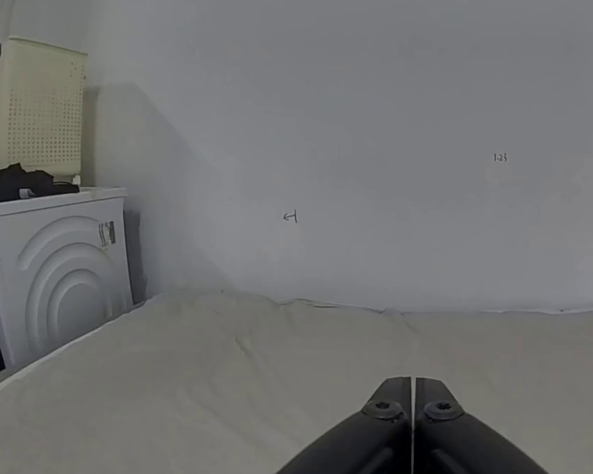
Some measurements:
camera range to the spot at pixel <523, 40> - 93.7 cm
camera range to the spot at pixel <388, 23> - 107.0 cm
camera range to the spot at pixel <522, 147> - 99.4 cm
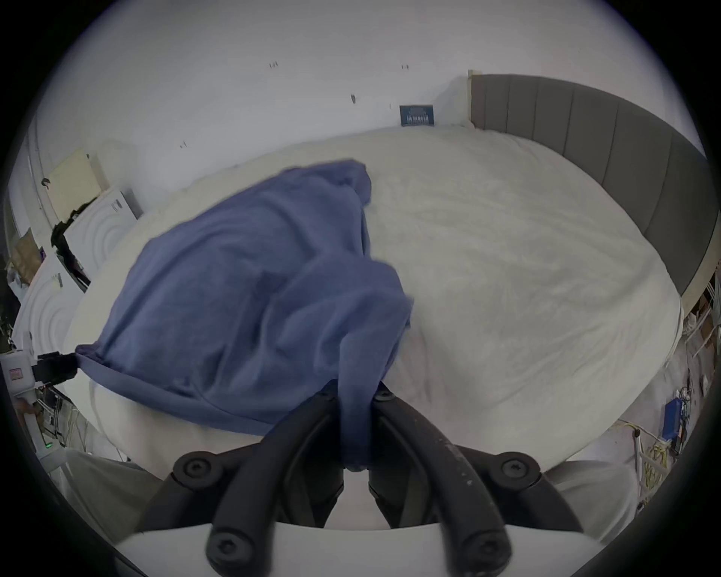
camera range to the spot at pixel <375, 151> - 49.3 cm
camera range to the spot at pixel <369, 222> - 27.7 cm
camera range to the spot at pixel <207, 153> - 82.7 cm
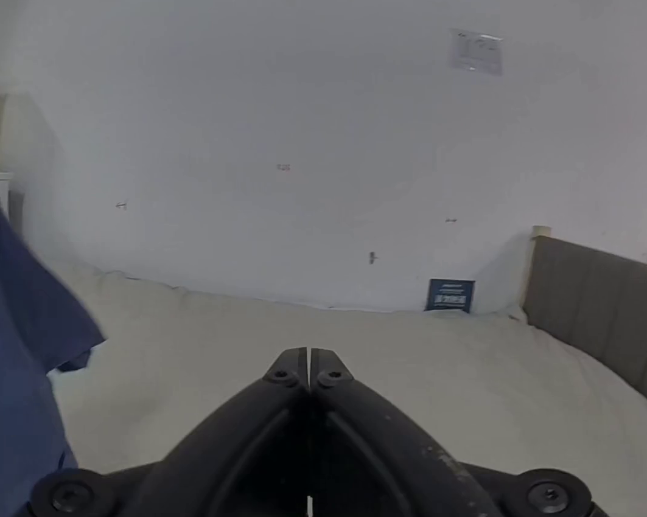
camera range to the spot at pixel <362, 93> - 109.7 cm
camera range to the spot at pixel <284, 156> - 115.0 cm
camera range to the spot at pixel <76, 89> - 111.4 cm
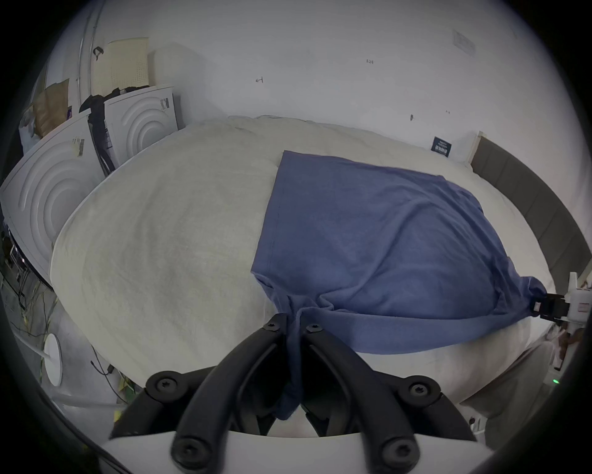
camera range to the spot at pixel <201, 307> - 16.1 cm
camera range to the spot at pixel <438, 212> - 29.6 cm
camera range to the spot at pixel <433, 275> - 19.8 cm
